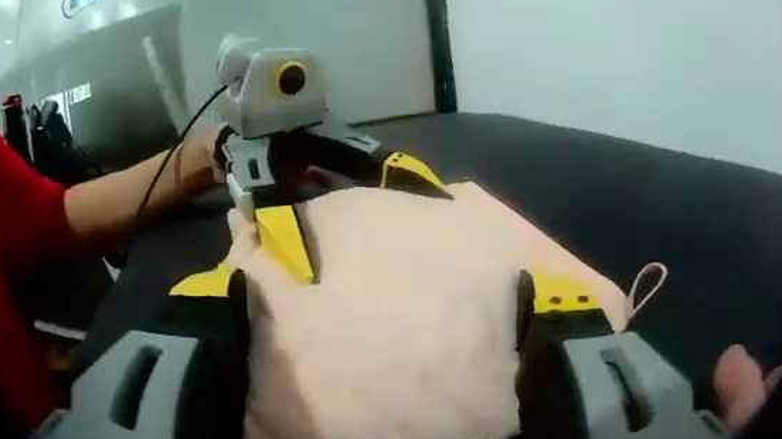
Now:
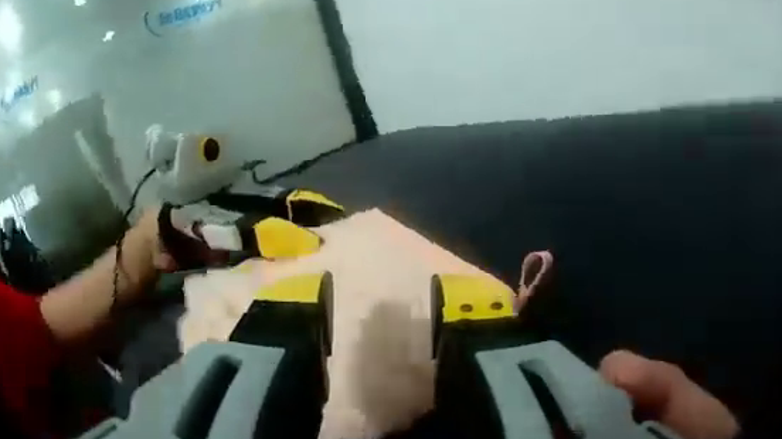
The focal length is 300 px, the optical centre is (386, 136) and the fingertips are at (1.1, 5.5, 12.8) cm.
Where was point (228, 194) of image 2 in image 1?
[307, 135]
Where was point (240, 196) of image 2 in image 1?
[322, 139]
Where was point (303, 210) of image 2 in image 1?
[403, 180]
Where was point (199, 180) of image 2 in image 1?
[266, 113]
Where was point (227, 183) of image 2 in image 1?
[306, 122]
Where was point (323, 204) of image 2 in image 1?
[427, 180]
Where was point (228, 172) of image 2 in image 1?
[306, 111]
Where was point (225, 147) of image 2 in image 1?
[312, 81]
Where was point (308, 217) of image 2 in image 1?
[406, 188]
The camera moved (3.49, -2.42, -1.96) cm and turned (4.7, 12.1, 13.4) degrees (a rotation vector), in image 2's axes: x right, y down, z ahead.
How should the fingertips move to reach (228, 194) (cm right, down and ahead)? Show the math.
Match in image 1: (307, 135)
Lens distortion: too large to triangulate
Estimated depth ≈ 26.9 cm
Right of the camera ≈ -16.0 cm
Down from the camera ≈ 5.9 cm
From the fingertips = (right, down, depth) - fingertips = (-16.0, 5.9, 26.9) - (1.1, 5.5, 12.8) = (-17.1, 0.4, 14.1) cm
Would closing now pinch that exact spot? no
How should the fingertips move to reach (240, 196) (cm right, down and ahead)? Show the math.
Match in image 1: (322, 139)
Lens distortion: too large to triangulate
Estimated depth ≈ 27.2 cm
Right of the camera ≈ -14.8 cm
Down from the camera ≈ 6.0 cm
From the fingertips = (right, down, depth) - fingertips = (-14.8, 6.0, 27.2) - (1.1, 5.5, 12.8) = (-15.9, 0.5, 14.4) cm
Would closing now pinch that exact spot? no
